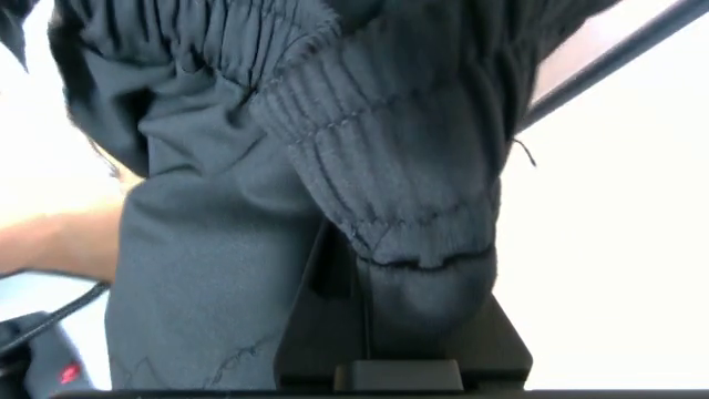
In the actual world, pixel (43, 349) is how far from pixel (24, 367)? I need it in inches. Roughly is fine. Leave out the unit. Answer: 3
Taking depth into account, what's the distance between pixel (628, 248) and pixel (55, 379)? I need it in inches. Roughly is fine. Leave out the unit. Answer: 45
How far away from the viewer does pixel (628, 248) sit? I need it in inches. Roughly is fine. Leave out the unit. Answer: 28
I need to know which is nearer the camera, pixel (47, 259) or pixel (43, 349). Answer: pixel (43, 349)
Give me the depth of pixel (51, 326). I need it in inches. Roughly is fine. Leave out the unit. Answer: 26
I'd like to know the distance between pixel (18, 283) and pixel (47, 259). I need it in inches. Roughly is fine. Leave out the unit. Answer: 10
